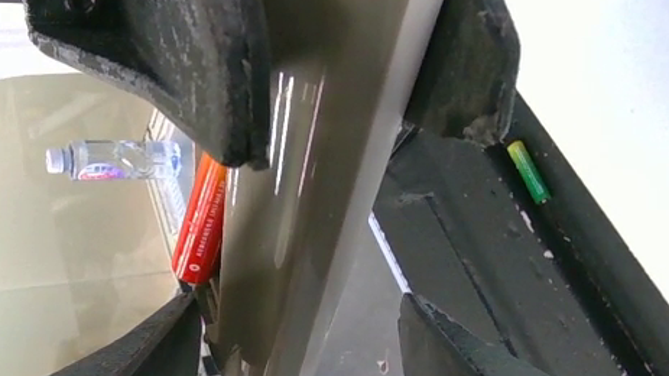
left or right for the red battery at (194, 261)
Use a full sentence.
With the gripper as reference, the red battery at (194, 261) sits to the left.
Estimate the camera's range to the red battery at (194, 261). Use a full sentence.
The red battery at (194, 261) sits 4.9 inches from the camera.
